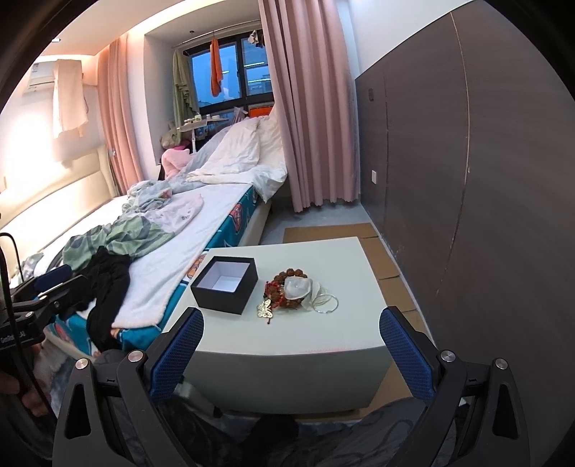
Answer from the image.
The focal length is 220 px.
Tell me by how much the spot at pixel [286, 168] is farther from the camera than the spot at pixel [241, 198]. (Unit: m) Format: JSON
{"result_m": 0.549}
Does the spot at pixel [224, 139] appear closer to the camera than the spot at pixel [383, 87] in this picture? Format: JSON
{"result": false}
If I'm looking through this camera, how far away is the spot at pixel [144, 101]? (Unit: m) Format: JSON
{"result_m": 1.568}
Range to the spot at pixel [423, 190]? (Unit: m) Format: JSON
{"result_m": 0.799}
How far from the camera would you say the spot at pixel [352, 413] is? (Unit: m) Format: JSON
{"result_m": 0.540}
Distance, the spot at pixel [352, 413] to the spot at pixel [286, 168]? (Unit: m) Format: JSON
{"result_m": 1.622}
